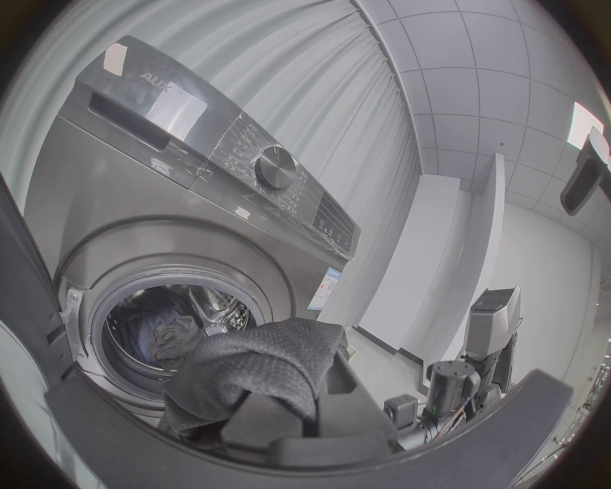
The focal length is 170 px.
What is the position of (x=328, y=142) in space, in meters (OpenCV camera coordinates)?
(0.149, -0.641, 0.939)

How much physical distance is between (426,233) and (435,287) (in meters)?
0.82

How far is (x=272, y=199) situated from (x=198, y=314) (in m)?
0.53

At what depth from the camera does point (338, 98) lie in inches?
34.64

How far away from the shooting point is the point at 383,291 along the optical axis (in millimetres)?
2210

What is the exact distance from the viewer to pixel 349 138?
1.04m

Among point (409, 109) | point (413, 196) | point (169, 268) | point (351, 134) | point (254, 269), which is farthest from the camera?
point (413, 196)

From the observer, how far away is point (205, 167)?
0.529ft

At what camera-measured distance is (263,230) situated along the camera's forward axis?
0.784 feet

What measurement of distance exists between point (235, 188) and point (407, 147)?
8.168 feet

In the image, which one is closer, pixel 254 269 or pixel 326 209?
pixel 254 269

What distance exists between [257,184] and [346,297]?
1715 mm

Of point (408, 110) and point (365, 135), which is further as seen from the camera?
point (408, 110)

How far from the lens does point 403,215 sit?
2220mm

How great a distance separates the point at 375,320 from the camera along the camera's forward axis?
2130 mm

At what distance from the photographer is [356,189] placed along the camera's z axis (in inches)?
49.18

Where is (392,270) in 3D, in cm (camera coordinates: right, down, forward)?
(128.7, 40.5, 224.6)

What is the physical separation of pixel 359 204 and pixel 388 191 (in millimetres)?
631

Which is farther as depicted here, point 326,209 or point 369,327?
point 369,327

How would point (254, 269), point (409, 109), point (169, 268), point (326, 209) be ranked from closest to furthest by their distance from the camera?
point (169, 268) → point (254, 269) → point (326, 209) → point (409, 109)

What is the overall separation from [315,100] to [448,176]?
2.84m

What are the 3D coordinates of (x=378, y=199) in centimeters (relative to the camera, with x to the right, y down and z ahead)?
(72.9, -44.0, 154.0)

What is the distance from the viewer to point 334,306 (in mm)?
1622
